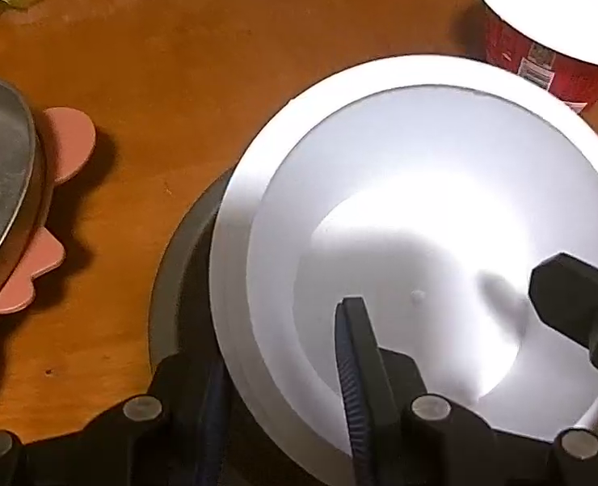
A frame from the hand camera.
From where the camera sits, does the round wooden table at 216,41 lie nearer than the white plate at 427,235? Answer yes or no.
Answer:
No.
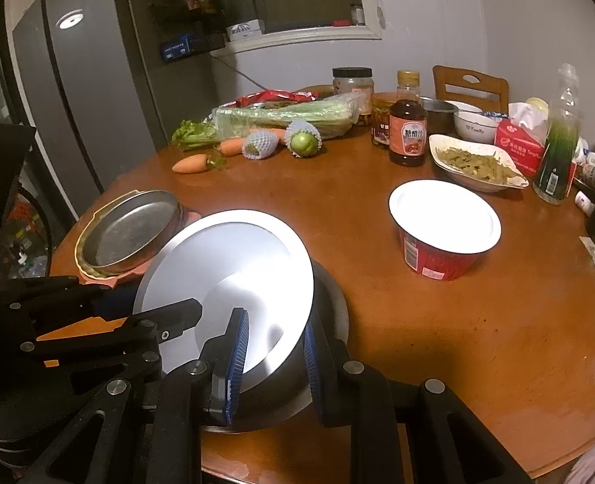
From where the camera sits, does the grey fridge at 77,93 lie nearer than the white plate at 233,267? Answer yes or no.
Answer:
No.
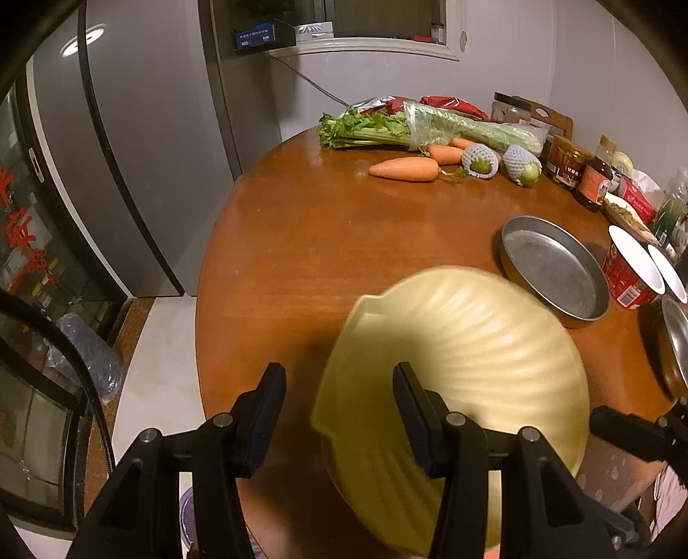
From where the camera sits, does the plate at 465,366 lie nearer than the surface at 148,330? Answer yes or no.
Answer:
Yes.
